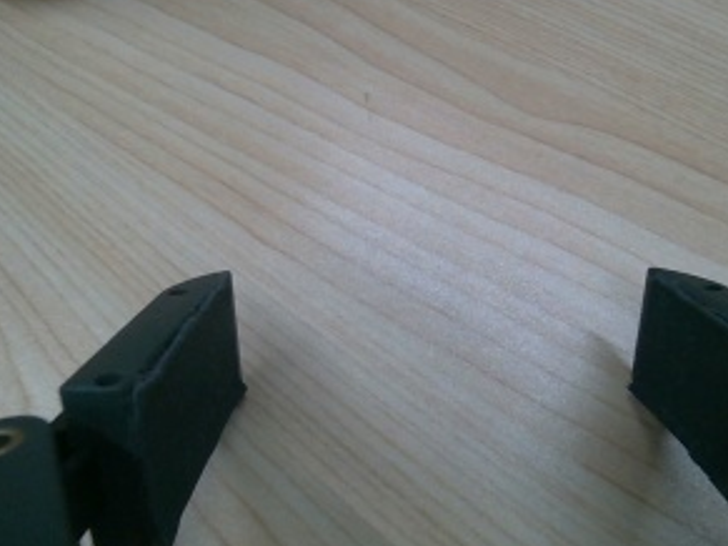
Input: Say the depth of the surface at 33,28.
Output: 161 millimetres.
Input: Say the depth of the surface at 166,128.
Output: 141 millimetres.
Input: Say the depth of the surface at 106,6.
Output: 165 millimetres.
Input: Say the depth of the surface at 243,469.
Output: 100 millimetres.
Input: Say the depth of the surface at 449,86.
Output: 145 millimetres.
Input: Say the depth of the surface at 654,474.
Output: 96 millimetres.
